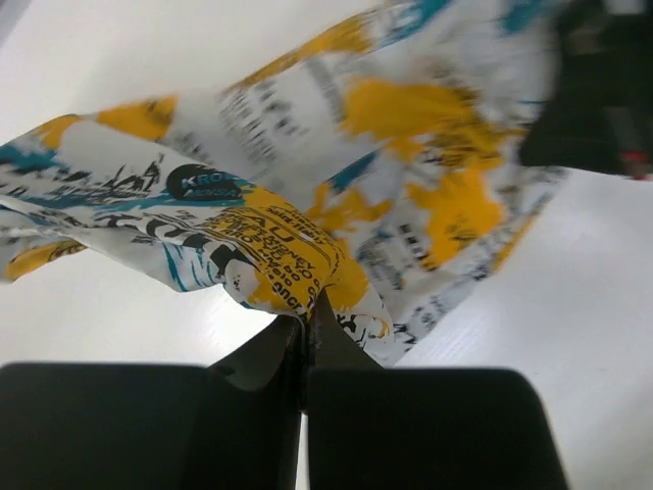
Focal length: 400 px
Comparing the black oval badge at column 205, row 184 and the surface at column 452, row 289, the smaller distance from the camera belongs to the black oval badge at column 205, row 184.
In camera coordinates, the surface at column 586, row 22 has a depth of 18 centimetres.
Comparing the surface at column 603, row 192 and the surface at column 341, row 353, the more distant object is the surface at column 603, row 192.
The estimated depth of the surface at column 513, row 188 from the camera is 31 centimetres.
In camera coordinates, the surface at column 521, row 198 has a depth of 32 centimetres.
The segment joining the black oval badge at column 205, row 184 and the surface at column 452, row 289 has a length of 23 centimetres.
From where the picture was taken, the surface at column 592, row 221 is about 33 centimetres away.
